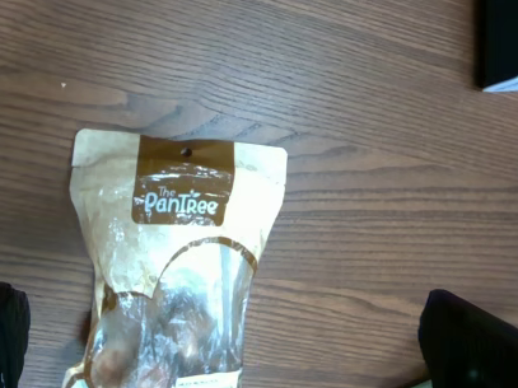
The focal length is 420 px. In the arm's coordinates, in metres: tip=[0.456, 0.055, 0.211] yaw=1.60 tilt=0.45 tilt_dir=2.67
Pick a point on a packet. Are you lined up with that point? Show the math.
Packet: pixel (177, 200)
Going straight down, the gripper lands at: (153, 192)
Error right in the picture ≈ 0.016 m
Error up in the picture ≈ -0.006 m
Picture right, in the arm's axes = (cos(yaw), sin(yaw)) = (cos(1.60), sin(1.60)) = (-0.029, 1.000)
Picture up, in the arm's axes = (-sin(yaw), cos(yaw)) = (-1.000, -0.029)
Move = error right × picture right + error up × picture up = 0.016 × (-0.029, 1.000) + (-0.006) × (-1.000, -0.029) = (0.006, 0.016) m
Goal = tip + move = (0.456, 0.055) + (0.006, 0.016) = (0.462, 0.071) m
Length of the move = √(0.006² + 0.016²) = 0.017 m
Lined up (within 0.02 m)? 0.017 < 0.02, so yes
